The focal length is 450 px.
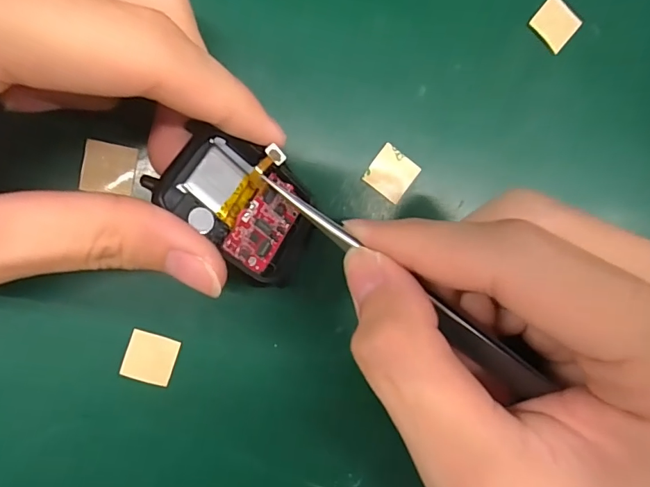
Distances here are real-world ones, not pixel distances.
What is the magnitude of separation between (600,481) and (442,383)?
1.52 inches

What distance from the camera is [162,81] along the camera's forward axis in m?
0.099

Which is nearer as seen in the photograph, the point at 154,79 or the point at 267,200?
the point at 154,79

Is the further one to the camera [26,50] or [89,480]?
[89,480]

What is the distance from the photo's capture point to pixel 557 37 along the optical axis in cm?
16.0

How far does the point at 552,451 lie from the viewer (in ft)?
0.330

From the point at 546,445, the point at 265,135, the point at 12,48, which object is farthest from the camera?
the point at 265,135

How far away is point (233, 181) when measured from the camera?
0.131m

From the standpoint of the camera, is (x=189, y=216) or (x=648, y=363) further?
(x=189, y=216)

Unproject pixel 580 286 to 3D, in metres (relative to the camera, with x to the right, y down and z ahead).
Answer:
(0.053, 0.009, 0.092)

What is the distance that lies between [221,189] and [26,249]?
0.164 feet

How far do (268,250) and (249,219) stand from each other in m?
0.011

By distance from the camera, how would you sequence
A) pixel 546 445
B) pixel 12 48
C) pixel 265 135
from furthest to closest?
1. pixel 265 135
2. pixel 546 445
3. pixel 12 48

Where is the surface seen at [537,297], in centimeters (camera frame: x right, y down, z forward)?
(4.5, 1.2, 9.6)

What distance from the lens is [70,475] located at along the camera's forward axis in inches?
5.71

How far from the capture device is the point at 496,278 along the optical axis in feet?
0.328

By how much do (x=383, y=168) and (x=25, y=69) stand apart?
102 mm

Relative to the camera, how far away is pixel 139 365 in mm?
142

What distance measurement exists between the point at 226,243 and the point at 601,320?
9.2 cm

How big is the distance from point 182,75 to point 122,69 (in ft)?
0.045

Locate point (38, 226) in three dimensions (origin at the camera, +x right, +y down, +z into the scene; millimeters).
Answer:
(-65, -4, 101)

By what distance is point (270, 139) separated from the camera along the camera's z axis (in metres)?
0.132

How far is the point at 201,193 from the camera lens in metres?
0.124
